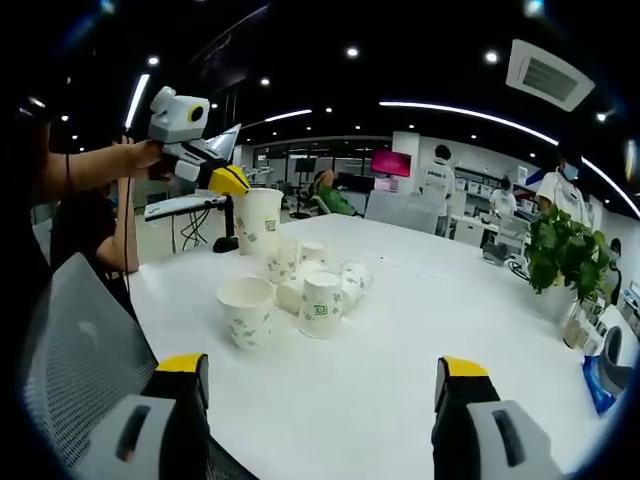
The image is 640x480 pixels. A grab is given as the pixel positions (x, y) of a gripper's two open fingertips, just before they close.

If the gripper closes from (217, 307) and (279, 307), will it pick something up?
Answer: Yes

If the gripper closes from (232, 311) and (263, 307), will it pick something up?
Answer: No

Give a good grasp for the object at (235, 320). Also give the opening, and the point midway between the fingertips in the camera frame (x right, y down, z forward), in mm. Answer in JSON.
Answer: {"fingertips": [[214, 312], [281, 306]], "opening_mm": 90, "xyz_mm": [-94, 67, 255]}

